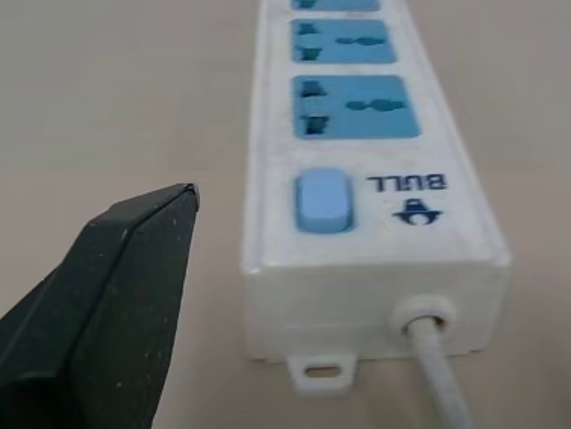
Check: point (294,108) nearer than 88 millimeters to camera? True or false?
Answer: False
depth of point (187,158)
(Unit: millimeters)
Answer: The camera is 207 millimeters from point (187,158).
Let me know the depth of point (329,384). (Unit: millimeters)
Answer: Close to 140 millimeters.
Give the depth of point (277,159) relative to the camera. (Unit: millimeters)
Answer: I'd estimate 148 millimeters.
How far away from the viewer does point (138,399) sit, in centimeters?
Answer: Roughly 7.8 centimeters from the viewpoint.
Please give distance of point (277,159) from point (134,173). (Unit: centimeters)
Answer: I'd say 7.1 centimeters.
